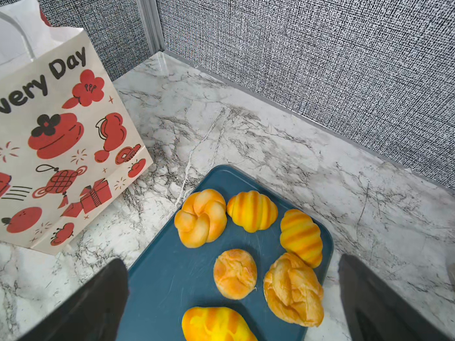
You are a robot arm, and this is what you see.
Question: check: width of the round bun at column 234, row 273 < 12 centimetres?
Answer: yes

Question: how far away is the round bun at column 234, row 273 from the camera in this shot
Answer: Roughly 13.0 inches from the viewpoint.

